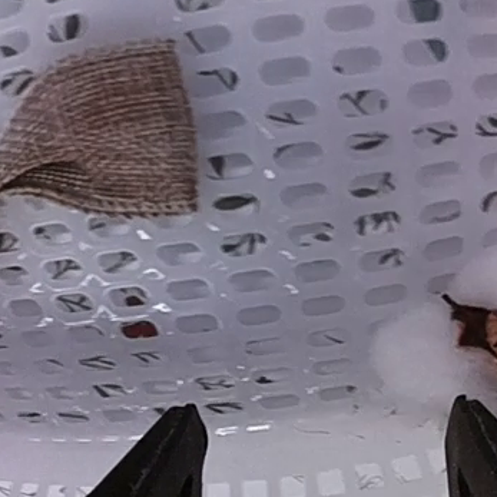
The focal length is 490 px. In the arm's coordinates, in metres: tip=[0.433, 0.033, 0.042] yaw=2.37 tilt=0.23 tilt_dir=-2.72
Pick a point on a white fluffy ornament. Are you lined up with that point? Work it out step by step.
White fluffy ornament: at (487, 325)
Spot straight below the gripper: (312, 354)
Error right in the picture ~ 0.045 m
Error up in the picture ~ 0.009 m
Picture right, in the arm's axes = (cos(yaw), sin(yaw)) = (cos(2.37), sin(2.37)) = (-0.717, 0.697)
Picture up, in the arm's axes = (-sin(yaw), cos(yaw)) = (-0.697, -0.717)
Move = error right * picture right + error up * picture up = 0.045 * (-0.717, 0.697) + 0.009 * (-0.697, -0.717) = (-0.039, 0.025) m
Goal = tip + move = (0.433, 0.033) + (-0.039, 0.025) = (0.394, 0.058) m
Length of the move = sqrt((-0.039)**2 + 0.025**2) = 0.046 m
Lined up (within 0.02 m)? 0.046 >= 0.02, so no
